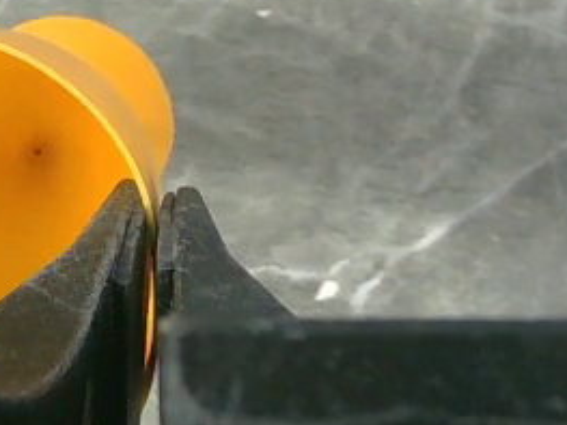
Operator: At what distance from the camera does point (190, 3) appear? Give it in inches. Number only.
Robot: 15.7
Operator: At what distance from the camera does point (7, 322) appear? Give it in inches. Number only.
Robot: 3.3
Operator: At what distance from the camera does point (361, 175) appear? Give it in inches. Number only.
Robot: 15.7
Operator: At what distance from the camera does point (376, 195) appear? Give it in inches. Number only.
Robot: 15.7
